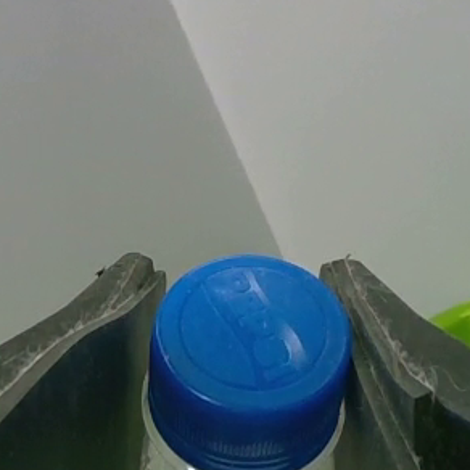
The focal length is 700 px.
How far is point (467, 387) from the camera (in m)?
0.079
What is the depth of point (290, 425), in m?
0.101
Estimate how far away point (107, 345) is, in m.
0.096
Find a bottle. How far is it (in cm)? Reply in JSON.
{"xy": [251, 342], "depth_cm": 10.6}
